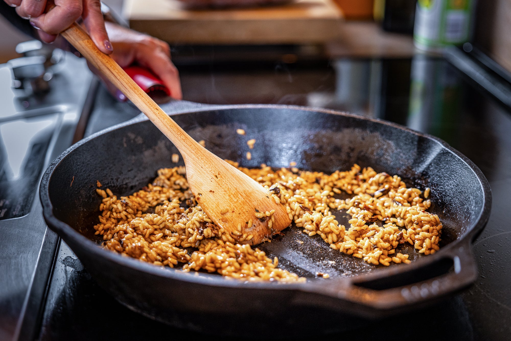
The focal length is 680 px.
<question>Report the point-to-point distance between the pan rim @ (x=263, y=284) and the wooden spoon @ (x=197, y=161). Measure in mm. Number only.</question>
<answer>161</answer>
<question>Judging by depth only, is the pan handle @ (x=408, y=291) nearer to the viewer than the wooden spoon @ (x=197, y=161)? Write 1 for yes and 0 for no.</question>
<answer>1</answer>
<question>What's the distance to the pan rim from the camera position in mm? Number only.</question>
<answer>378</answer>
<question>Next: the surface at (x=358, y=173) or the surface at (x=57, y=274), which is closer to the camera?</question>
<answer>surface at (x=57, y=274)</answer>
<question>From this vantage point, how far off is the surface at (x=304, y=267) in mm? Number only.</question>
<answer>483</answer>
<question>What is the distance between the pan handle @ (x=408, y=291) and the surface at (x=358, y=173), measured point to point in mm? Number only.</question>
<answer>230</answer>
